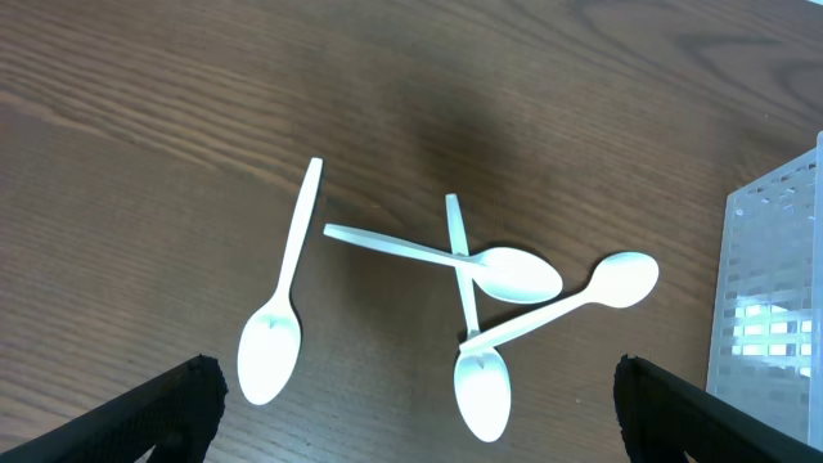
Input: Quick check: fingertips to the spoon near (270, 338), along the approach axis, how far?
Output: 13.7 cm
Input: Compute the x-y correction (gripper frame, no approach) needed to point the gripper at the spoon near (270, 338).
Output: left 9.1 cm; down 10.5 cm
